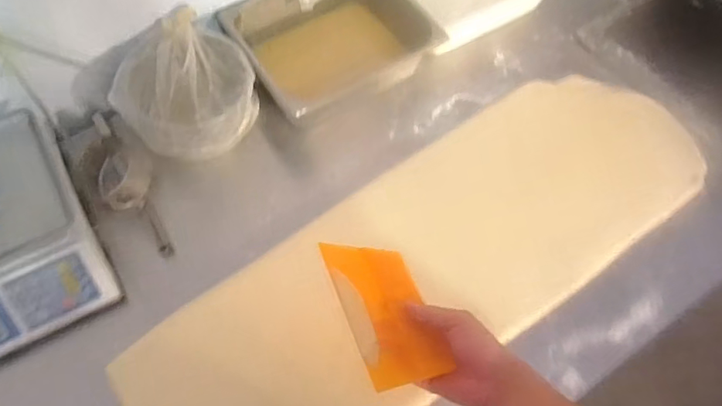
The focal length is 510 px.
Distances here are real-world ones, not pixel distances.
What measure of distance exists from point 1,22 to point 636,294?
1.022m

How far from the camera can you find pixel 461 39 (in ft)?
3.464

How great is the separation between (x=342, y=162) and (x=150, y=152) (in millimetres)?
332

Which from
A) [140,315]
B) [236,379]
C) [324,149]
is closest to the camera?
[236,379]

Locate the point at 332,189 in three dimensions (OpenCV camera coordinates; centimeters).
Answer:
(-5.3, -2.4, 90.7)

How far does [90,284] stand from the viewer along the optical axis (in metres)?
0.725

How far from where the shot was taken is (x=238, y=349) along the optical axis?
71.3cm

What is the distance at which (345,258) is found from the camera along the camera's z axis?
2.023ft

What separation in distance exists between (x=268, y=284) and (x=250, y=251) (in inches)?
3.53

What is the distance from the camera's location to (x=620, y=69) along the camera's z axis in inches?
42.69

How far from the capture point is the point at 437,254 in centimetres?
77.3

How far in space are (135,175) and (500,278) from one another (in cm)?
59.9

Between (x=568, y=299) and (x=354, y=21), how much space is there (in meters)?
0.647

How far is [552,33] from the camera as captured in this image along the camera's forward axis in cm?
109.8

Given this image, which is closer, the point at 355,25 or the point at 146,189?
the point at 146,189

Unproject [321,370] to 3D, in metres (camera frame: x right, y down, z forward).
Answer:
(-0.057, 0.240, 0.729)

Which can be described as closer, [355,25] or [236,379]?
[236,379]

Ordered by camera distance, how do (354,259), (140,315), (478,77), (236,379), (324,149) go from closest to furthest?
(354,259)
(236,379)
(140,315)
(324,149)
(478,77)

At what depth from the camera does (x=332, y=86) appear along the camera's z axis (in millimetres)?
1082

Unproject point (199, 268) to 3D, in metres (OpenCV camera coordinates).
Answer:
(-0.261, 0.106, 0.805)

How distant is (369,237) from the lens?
0.789 meters

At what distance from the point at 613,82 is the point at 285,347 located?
0.835 meters

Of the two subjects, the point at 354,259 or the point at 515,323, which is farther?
the point at 515,323
